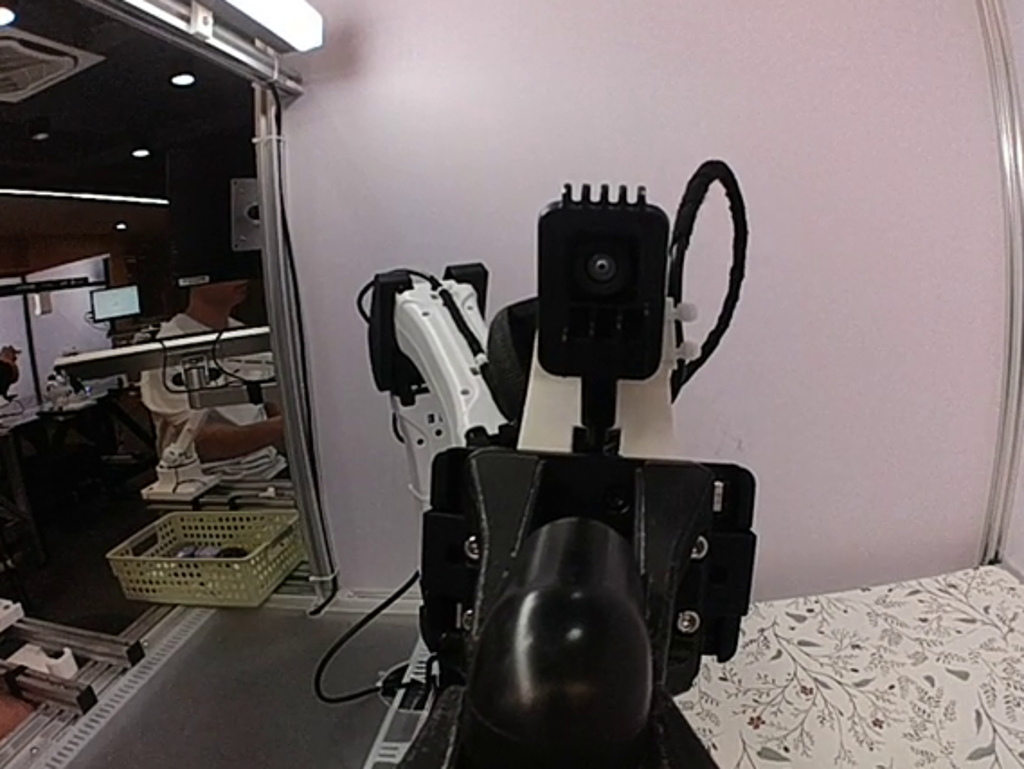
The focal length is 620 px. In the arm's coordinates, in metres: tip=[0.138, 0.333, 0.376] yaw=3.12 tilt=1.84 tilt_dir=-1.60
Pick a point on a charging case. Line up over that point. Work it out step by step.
Charging case: pixel (560, 687)
Spot straight below the gripper: (551, 707)
Error right in the image ≈ 0.003 m
Error up in the image ≈ -0.025 m (measured parallel to the ground, though from here the point appears above the landing spot)
Image right, in the arm's axes = (cos(yaw), sin(yaw)) = (cos(3.12), sin(3.12)) = (-1.000, 0.022)
Image up, in the arm's axes = (-sin(yaw), cos(yaw)) = (-0.022, -1.000)
Move = error right × image right + error up × image up = 0.003 × (-1.000, 0.022) + (-0.025) × (-0.022, -1.000) = (-0.002, 0.025) m
New position = tip + move = (0.138, 0.333) + (-0.002, 0.025) = (0.136, 0.358) m
Length of the move = √((-0.002)² + 0.025²) = 0.025 m
Already lined up (within 0.02 m)? 0.025 ≥ 0.02, so no
